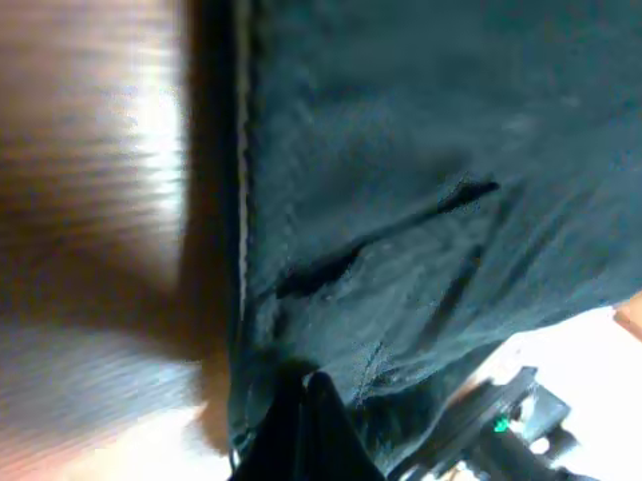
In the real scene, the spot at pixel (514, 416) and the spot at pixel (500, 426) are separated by 32 millimeters, point to point.
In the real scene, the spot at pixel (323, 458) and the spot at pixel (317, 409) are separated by 14 millimeters, point to point.
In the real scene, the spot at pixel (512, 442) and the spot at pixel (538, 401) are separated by 80 millimeters, point to point.
